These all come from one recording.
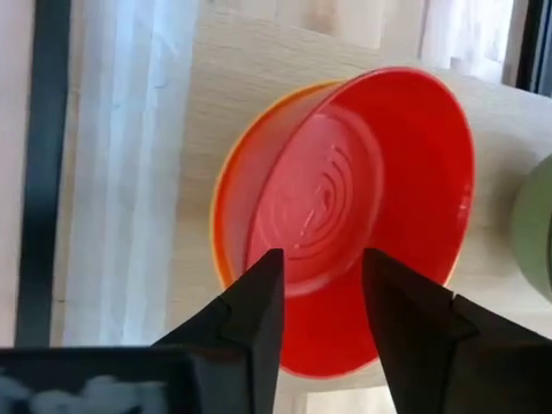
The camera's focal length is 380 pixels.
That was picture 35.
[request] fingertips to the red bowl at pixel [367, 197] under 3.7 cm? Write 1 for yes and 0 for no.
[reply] 0
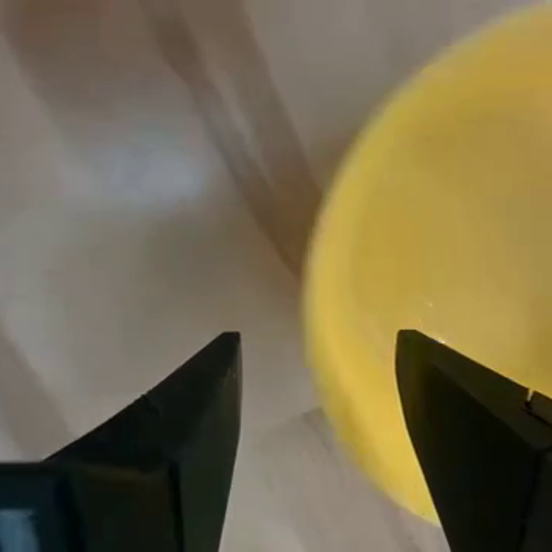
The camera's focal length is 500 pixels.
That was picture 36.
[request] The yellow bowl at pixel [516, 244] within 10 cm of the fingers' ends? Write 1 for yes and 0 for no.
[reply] 1
